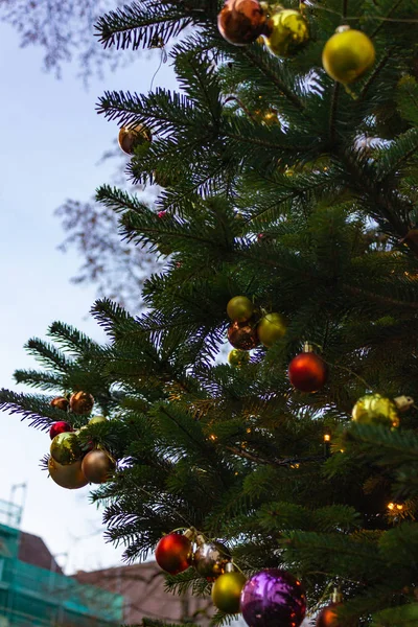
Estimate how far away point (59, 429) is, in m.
2.683
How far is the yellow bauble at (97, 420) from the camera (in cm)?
263.4
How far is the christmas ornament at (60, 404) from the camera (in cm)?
287.7
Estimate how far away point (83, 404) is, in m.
2.737
